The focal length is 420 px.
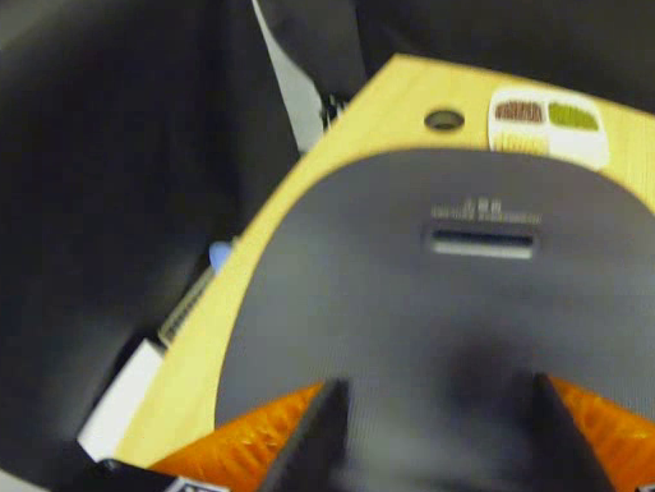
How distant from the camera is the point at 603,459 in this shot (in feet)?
0.26

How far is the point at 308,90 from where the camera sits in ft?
3.35

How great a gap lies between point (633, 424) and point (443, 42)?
741 mm

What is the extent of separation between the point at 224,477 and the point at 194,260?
3.254ft

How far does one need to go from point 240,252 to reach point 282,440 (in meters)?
0.38

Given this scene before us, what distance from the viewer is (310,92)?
1028mm

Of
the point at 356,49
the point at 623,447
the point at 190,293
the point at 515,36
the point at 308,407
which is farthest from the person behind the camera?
the point at 190,293

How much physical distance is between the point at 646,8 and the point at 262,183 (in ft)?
3.36

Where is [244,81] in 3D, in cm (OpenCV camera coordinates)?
(-21.8, -43.5, 89.5)

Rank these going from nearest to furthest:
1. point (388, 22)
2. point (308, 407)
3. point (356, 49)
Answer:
point (308, 407), point (388, 22), point (356, 49)

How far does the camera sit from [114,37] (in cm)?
54.3

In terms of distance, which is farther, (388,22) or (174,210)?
(174,210)

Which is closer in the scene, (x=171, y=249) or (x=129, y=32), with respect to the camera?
(x=129, y=32)

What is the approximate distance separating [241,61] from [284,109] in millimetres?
249

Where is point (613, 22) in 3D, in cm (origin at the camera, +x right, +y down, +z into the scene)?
(37.1, -35.8, 37.9)

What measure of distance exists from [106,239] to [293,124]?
26.40 inches

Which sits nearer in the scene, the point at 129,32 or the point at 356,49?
the point at 129,32

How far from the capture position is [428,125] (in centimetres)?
53.2

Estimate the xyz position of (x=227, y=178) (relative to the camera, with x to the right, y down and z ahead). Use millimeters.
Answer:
(-261, -190, 1015)

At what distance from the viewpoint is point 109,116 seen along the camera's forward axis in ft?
2.05

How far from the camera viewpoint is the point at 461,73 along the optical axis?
1.968ft

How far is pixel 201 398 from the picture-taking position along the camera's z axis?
386mm

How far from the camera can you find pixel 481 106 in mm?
538
